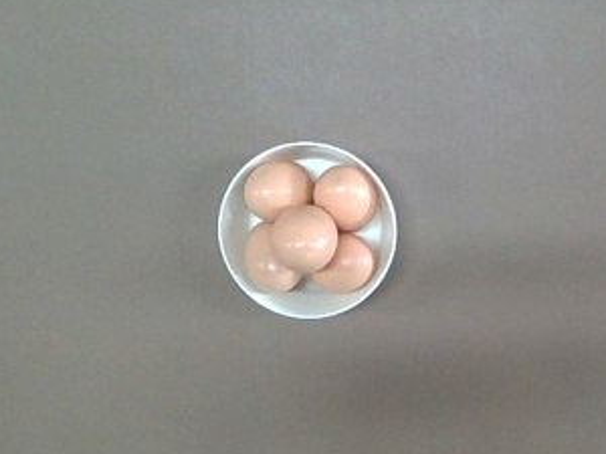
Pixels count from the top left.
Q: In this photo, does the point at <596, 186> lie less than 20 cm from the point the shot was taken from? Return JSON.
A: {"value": false}
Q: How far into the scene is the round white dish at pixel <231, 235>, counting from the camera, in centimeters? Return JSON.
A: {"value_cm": 55.0}
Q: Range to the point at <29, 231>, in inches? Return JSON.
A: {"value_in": 23.9}
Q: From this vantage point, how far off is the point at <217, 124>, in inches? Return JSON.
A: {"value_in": 22.6}
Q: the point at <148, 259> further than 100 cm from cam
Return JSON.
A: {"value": false}
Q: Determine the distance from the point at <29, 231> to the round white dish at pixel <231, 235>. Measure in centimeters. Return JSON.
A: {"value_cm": 15.8}
